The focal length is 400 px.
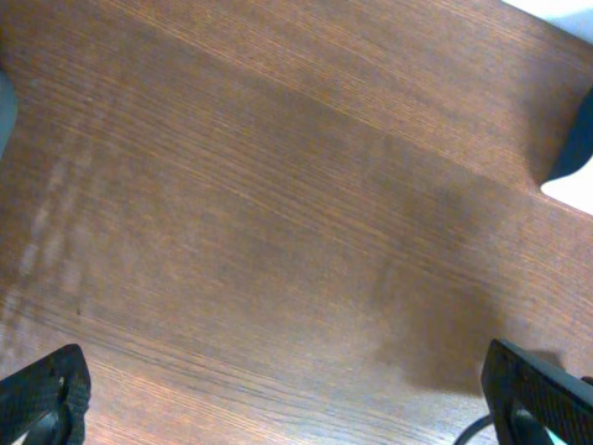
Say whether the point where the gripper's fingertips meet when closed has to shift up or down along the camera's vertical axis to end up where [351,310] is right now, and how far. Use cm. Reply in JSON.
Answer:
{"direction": "down", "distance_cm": 4.5}

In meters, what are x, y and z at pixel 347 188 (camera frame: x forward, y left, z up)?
(0.355, -0.045, 0.030)

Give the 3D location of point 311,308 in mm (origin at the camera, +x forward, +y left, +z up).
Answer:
(356, -14, -76)

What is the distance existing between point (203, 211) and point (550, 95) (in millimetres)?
331

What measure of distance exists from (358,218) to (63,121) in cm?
26.4

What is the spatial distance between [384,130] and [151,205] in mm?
213

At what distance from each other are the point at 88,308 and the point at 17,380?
29.6 centimetres

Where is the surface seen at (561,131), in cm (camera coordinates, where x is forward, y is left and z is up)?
(36.9, -24.3, 8.3)

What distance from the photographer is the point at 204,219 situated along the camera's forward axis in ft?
1.131

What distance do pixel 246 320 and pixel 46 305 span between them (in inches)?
6.71

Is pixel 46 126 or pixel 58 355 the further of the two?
pixel 46 126

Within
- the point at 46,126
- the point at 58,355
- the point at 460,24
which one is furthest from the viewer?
the point at 460,24

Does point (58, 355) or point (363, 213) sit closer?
point (58, 355)

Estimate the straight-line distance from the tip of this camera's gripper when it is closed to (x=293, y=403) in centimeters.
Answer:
29.2

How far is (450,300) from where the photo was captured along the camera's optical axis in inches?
14.45

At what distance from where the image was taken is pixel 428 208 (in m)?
0.362

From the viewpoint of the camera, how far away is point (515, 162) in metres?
0.367

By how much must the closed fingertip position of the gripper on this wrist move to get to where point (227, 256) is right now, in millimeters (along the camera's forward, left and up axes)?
(252, 57, 5)

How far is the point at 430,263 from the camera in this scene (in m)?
0.364

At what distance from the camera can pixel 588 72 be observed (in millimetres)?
369

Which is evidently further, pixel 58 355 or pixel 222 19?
pixel 222 19

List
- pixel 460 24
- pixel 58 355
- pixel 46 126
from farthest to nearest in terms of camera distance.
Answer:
1. pixel 460 24
2. pixel 46 126
3. pixel 58 355

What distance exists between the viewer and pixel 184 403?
34.9cm

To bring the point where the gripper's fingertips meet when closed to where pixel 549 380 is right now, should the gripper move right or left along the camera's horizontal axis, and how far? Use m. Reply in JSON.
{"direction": "right", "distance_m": 0.050}

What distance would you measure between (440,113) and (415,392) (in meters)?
0.254

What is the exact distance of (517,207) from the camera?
1.210 feet

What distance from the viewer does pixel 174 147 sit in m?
0.340
